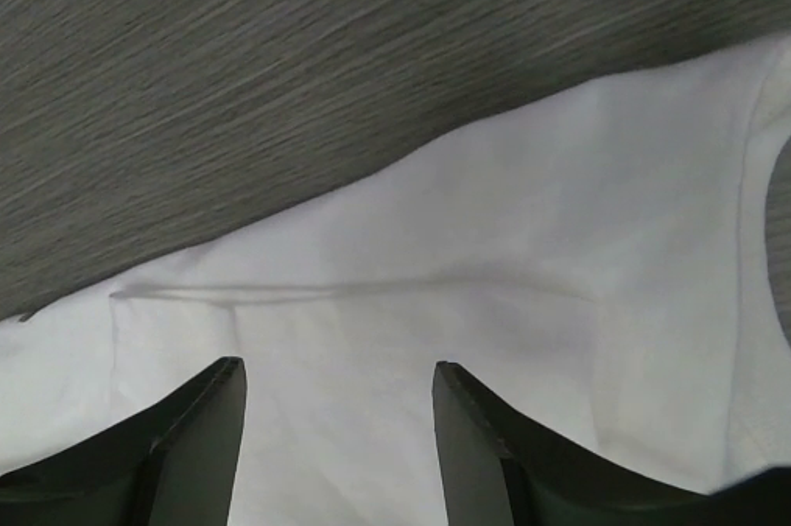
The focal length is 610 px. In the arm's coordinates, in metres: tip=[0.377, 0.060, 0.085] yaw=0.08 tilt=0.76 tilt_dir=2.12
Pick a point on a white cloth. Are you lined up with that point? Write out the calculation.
White cloth: pixel (567, 248)
Spot straight below the gripper: (414, 319)
Gap right in the picture ≈ 0.047 m
Gap up in the picture ≈ 0.027 m
Picture right, in the arm's axes = (cos(yaw), sin(yaw)) = (cos(0.08), sin(0.08)) = (0.997, 0.080)
Picture up, in the arm's axes = (-sin(yaw), cos(yaw)) = (-0.080, 0.997)
Move = gap right * picture right + gap up * picture up = 0.047 * (0.997, 0.080) + 0.027 * (-0.080, 0.997) = (0.045, 0.031) m
Goal = tip + move = (0.377, 0.060) + (0.045, 0.031) = (0.422, 0.091) m
Length of the move = sqrt(0.045^2 + 0.031^2) = 0.055 m
Lined up (within 0.02 m)? 0.055 >= 0.02, so no
